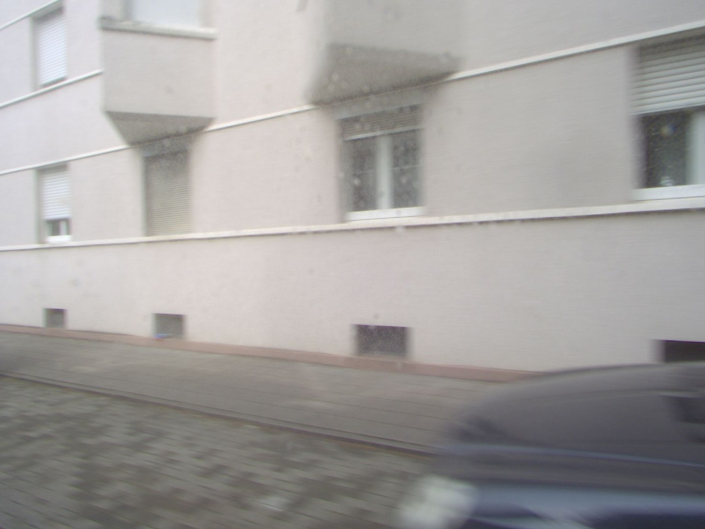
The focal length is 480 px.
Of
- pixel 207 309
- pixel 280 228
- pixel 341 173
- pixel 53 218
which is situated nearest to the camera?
pixel 341 173

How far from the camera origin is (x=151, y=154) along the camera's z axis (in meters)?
8.30

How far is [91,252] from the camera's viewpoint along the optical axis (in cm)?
920

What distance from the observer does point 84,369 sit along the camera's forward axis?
683cm

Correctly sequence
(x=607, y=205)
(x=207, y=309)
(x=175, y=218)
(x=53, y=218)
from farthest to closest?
(x=53, y=218), (x=175, y=218), (x=207, y=309), (x=607, y=205)

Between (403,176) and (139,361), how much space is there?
469 cm

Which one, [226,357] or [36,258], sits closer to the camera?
[226,357]

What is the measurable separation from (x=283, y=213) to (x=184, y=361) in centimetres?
257

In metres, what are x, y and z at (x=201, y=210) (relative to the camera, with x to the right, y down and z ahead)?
(-2.43, -0.84, 7.73)

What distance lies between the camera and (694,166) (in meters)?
4.93

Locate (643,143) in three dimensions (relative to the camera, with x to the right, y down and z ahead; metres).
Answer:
(3.13, -1.25, 5.13)

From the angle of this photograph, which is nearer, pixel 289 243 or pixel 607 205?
pixel 607 205

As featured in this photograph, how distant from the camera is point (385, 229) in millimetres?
6019

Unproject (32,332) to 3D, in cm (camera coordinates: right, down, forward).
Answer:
(-671, 137, 1015)

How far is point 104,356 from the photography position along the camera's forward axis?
7572 millimetres

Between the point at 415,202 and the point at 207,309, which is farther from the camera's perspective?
the point at 207,309

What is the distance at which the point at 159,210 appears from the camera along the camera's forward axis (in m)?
8.42

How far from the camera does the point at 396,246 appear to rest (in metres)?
5.98

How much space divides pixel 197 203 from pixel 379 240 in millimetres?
3330

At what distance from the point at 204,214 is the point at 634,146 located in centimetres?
596

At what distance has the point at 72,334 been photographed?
371 inches

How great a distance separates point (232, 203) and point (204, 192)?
0.62 metres

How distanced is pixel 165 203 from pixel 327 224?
3456 millimetres
